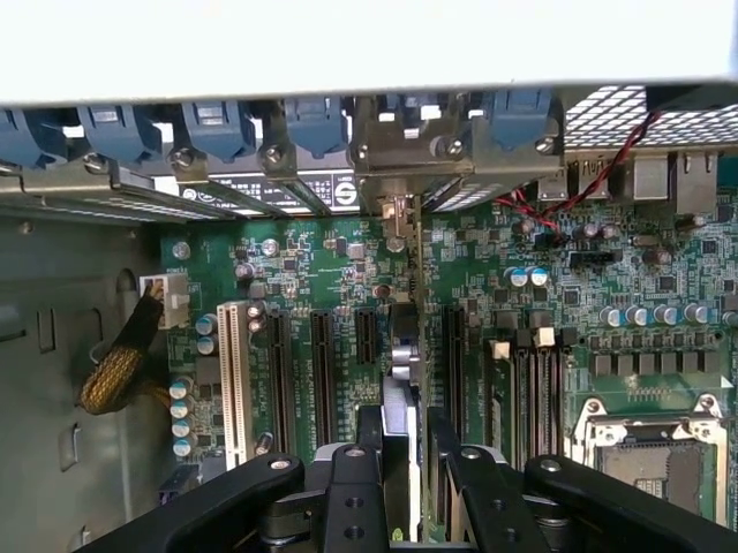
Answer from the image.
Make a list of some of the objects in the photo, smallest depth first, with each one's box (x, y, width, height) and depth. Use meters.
- blue plastic clip: [482, 89, 69, 62]; 0.088 m
- blue plastic clip: [0, 109, 67, 60]; 0.089 m
- blue plastic clip: [182, 100, 74, 62]; 0.089 m
- blue plastic clip: [77, 105, 84, 60]; 0.090 m
- blue plastic clip: [285, 96, 63, 63]; 0.090 m
- cylindrical capacitor: [654, 305, 24, 21]; 0.207 m
- cylindrical capacitor: [625, 305, 23, 21]; 0.207 m
- cylindrical capacitor: [684, 303, 25, 22]; 0.208 m
- cylindrical capacitor: [600, 306, 20, 21]; 0.208 m
- cylindrical capacitor: [526, 267, 23, 20]; 0.208 m
- cylindrical capacitor: [195, 313, 22, 22]; 0.209 m
- cylindrical capacitor: [196, 334, 22, 22]; 0.209 m
- cylindrical capacitor: [170, 395, 24, 24]; 0.210 m
- black expansion slot: [442, 305, 24, 137]; 0.211 m
- black expansion slot: [266, 311, 30, 143]; 0.211 m
- cylindrical capacitor: [173, 433, 24, 24]; 0.211 m
- cylindrical capacitor: [168, 376, 26, 24]; 0.211 m
- black expansion slot: [310, 310, 28, 137]; 0.211 m
- cylindrical capacitor: [504, 267, 24, 21]; 0.211 m
- black expansion slot: [354, 308, 23, 56]; 0.211 m

